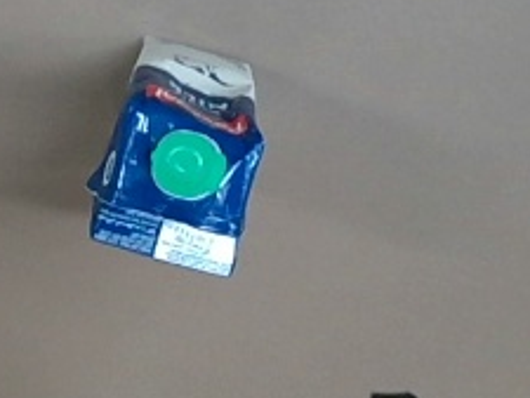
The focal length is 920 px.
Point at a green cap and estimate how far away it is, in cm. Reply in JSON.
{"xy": [189, 168], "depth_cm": 43.2}
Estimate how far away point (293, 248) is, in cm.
64.3
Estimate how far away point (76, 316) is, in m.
0.650
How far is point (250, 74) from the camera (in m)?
0.594
